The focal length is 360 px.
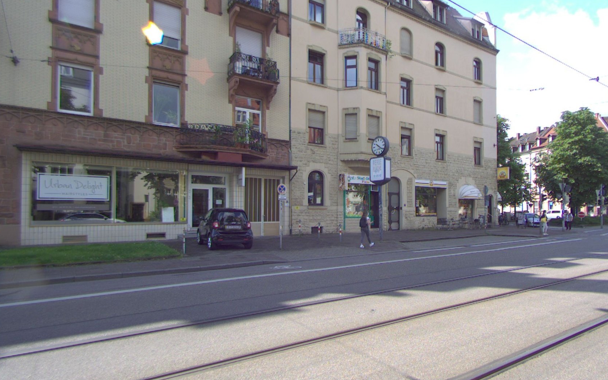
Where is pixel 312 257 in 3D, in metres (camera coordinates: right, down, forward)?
(0.30, 2.26, 12.25)

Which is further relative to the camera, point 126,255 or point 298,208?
point 298,208

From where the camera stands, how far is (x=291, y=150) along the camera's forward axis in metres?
20.3

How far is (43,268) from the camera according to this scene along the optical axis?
9.19 metres

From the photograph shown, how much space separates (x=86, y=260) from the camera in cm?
1016

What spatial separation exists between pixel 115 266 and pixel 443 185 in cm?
2390

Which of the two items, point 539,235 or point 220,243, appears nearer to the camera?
point 220,243

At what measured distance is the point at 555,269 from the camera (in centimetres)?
844

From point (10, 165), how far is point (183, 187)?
6.28 metres

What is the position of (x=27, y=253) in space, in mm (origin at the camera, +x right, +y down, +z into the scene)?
(-7504, 1667, 10095)

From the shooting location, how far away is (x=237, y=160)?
1756 centimetres

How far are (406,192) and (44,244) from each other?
67.1 feet

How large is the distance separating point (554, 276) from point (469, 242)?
11.1 meters

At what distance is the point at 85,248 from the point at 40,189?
4.85m

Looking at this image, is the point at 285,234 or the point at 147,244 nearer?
the point at 147,244

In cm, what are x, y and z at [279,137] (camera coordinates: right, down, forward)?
(-135, -274, 1988)

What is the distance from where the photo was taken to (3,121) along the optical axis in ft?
45.7

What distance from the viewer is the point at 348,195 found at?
2677 centimetres

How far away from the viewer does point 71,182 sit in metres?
14.9

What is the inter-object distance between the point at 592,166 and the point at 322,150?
115 ft

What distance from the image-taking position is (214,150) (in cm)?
1732

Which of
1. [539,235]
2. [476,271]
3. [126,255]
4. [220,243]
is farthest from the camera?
[539,235]

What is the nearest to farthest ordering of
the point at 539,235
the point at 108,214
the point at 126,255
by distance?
the point at 126,255, the point at 108,214, the point at 539,235
